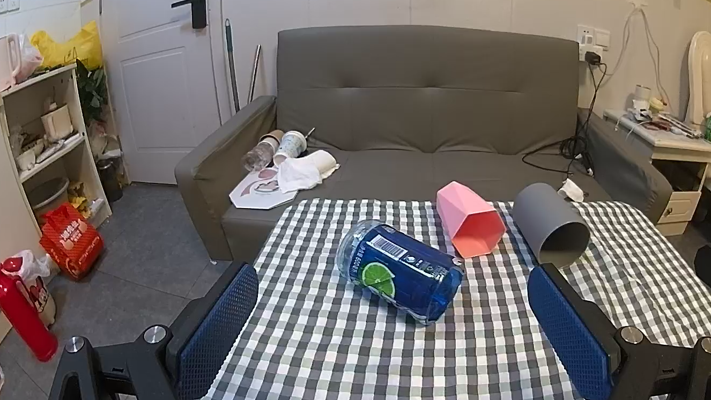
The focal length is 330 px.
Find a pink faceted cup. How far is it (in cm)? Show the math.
Position in the image: (471, 225)
Edges: (444, 230), (493, 206)
Size in pixels = √((493 − 444)² + (230 − 206)²) = 55 px
Actual size ≈ 6.2 cm
Distance from the camera = focal length × actual size ÷ size in pixels = 330 × 6.2 ÷ 55 = 37.2 cm
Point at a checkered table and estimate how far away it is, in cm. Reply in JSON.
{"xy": [377, 394], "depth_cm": 22.0}
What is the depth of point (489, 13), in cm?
112.3
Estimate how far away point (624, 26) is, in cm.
107.6
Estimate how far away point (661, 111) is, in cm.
113.3
